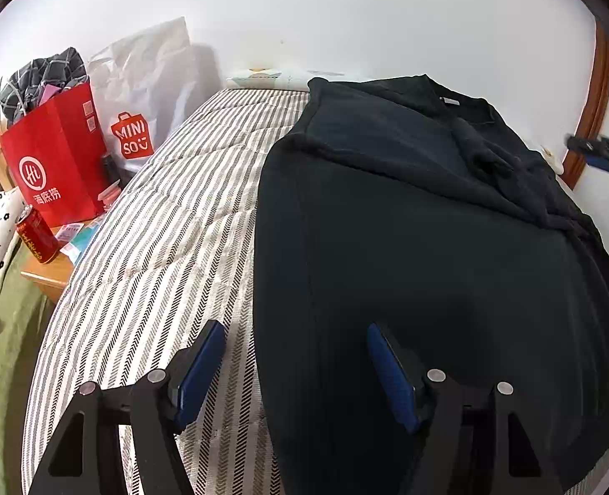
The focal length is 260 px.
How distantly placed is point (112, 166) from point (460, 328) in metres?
0.602

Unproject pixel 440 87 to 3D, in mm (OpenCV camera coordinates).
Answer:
(274, -322, 387)

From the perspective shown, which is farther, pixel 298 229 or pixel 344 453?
pixel 298 229

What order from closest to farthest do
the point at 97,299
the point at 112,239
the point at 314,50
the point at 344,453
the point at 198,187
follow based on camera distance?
the point at 344,453 → the point at 97,299 → the point at 112,239 → the point at 198,187 → the point at 314,50

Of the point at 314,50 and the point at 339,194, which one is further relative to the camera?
the point at 314,50

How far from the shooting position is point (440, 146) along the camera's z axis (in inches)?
10.07

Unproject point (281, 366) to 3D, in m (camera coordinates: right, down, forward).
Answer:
(-0.010, 0.055, 0.110)

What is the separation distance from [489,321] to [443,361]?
0.050 metres

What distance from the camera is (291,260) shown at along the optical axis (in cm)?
14.9

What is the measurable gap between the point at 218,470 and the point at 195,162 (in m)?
0.245

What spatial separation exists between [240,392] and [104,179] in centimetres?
52.3

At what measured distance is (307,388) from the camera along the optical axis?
104 mm

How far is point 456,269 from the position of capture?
153 mm

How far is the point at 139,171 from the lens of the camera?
0.216 meters

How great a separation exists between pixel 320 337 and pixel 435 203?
15.1cm

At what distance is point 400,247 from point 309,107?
0.242 meters

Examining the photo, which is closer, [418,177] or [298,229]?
[298,229]

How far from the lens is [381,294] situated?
13.8 cm

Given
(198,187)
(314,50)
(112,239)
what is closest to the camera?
(112,239)

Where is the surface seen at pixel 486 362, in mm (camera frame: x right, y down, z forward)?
(107, 65, 111)

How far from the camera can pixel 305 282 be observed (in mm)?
140

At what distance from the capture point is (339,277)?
5.67 inches

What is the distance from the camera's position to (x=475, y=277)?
0.150 m
